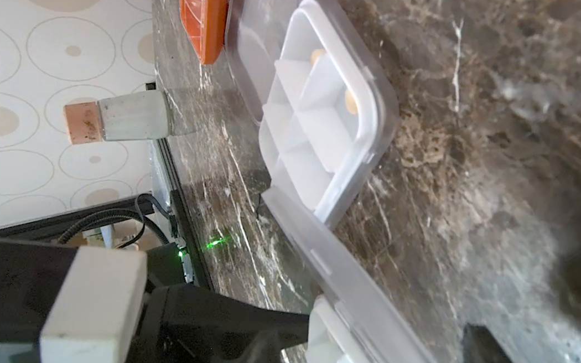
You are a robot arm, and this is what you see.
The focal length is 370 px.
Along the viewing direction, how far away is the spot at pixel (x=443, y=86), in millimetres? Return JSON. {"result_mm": 107}
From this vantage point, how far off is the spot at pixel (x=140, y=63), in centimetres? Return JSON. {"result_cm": 67.3}
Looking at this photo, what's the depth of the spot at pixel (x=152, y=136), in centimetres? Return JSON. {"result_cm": 57.3}
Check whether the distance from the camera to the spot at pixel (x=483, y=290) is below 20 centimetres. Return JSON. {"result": true}
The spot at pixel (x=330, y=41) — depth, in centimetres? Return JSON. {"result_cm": 13.4}
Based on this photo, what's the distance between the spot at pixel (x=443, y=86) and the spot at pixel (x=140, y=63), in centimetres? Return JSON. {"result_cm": 65.5}
